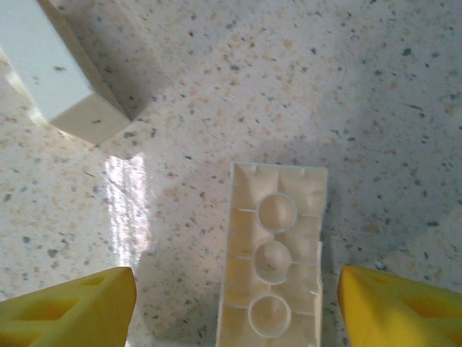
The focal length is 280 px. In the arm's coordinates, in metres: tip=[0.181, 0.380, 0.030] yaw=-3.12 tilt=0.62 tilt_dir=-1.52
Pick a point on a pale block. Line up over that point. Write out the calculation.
Pale block: at (58, 72)
Spot straight below the gripper: (236, 272)
Error right in the image ≈ -0.058 m
Error up in the image ≈ 0.068 m
Image right, in the arm's axes = (cos(yaw), sin(yaw)) = (cos(-3.12), sin(-3.12)) = (-1.000, -0.022)
Image up, in the arm's axes = (-sin(yaw), cos(yaw)) = (0.022, -1.000)
Move = error right * image right + error up * image up = -0.058 * (-1.000, -0.022) + 0.068 * (0.022, -1.000) = (0.059, -0.067) m
Goal = tip + move = (0.181, 0.380) + (0.059, -0.067) = (0.240, 0.313) m
Distance to move = sqrt(0.059^2 + (-0.067)^2) = 0.089 m
Lined up before the move (within 0.02 m)? 0.089 >= 0.02, so no
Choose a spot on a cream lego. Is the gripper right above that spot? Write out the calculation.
Cream lego: at (274, 253)
Spot straight below the gripper: (236, 272)
Error right in the image ≈ 0.015 m
Error up in the image ≈ 0.008 m
Image right, in the arm's axes = (cos(yaw), sin(yaw)) = (cos(-3.12), sin(-3.12)) = (-1.000, -0.022)
Image up, in the arm's axes = (-sin(yaw), cos(yaw)) = (0.022, -1.000)
Move = error right * image right + error up * image up = 0.015 * (-1.000, -0.022) + 0.008 * (0.022, -1.000) = (-0.015, -0.008) m
Goal = tip + move = (0.181, 0.380) + (-0.015, -0.008) = (0.166, 0.372) m
Distance to move = sqrt((-0.015)^2 + (-0.008)^2) = 0.017 m
Lined up (within 0.02 m)? 0.017 < 0.02, so yes
